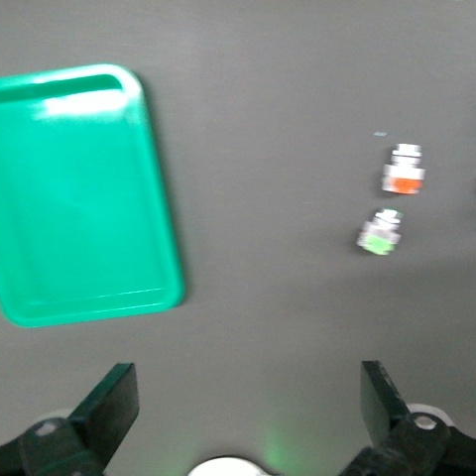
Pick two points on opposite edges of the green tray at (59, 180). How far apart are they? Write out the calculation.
Actual size ≈ 33.4 cm
Edge pixels: (38, 73), (86, 320)
Apparent size = √((86 - 38)² + (320 - 73)²) = 252 px
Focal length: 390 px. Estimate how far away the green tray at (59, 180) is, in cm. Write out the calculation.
Depth = focal length · actual size / apparent size = 390 · 33.4 / 252 = 51.7 cm
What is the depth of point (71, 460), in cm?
8.6
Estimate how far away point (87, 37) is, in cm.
47.8
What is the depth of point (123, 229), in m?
0.544
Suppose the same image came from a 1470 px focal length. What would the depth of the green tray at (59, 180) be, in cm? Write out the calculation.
Depth = focal length · actual size / apparent size = 1470 · 33.4 / 252 = 194.8 cm
